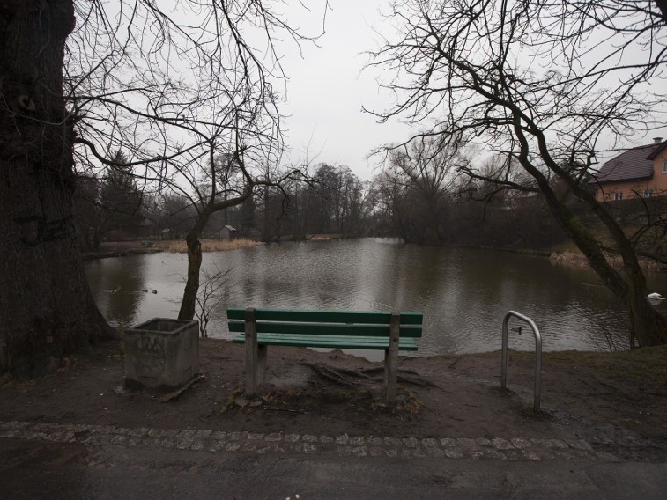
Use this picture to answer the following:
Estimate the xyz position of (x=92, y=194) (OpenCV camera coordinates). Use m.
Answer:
(-4.79, -1.09, 7.91)

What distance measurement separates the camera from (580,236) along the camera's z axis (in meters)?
7.29

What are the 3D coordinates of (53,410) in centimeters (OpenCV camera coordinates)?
(-244, 140, 345)

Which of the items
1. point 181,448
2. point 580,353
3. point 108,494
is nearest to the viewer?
point 108,494

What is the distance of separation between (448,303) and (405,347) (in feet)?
37.4

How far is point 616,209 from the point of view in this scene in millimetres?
8293

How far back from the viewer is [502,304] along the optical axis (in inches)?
557

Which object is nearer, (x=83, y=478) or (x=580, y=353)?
(x=83, y=478)

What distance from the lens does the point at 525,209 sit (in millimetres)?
36699

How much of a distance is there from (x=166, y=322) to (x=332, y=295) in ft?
38.4

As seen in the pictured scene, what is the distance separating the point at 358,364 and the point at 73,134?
4592 millimetres

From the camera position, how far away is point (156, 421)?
327 centimetres

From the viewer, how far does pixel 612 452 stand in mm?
2932

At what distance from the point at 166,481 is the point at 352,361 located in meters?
3.98

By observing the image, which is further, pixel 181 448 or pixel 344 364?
pixel 344 364

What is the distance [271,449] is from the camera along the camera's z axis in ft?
9.39

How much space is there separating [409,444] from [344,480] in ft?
2.05

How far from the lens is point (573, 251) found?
30.0 meters

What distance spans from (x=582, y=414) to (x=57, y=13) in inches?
259

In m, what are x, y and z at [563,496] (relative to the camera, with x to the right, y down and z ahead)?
(1.36, 1.46, 2.42)

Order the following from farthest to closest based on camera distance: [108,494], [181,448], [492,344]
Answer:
[492,344]
[181,448]
[108,494]

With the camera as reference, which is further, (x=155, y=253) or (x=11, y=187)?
(x=155, y=253)

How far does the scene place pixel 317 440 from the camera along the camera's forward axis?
298 cm
